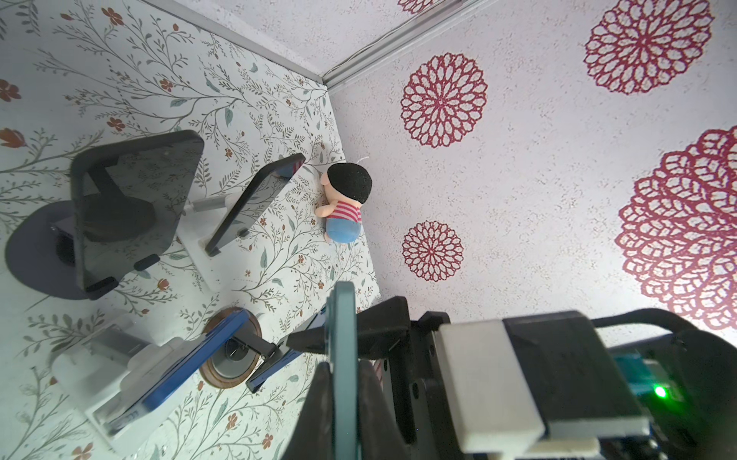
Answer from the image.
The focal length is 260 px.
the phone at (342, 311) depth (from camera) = 0.081 meters
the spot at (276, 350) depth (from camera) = 0.320 meters
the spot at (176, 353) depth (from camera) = 0.193 meters
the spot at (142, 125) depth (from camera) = 0.306 meters
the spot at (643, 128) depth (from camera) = 0.497 meters
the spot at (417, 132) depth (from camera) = 0.695 meters
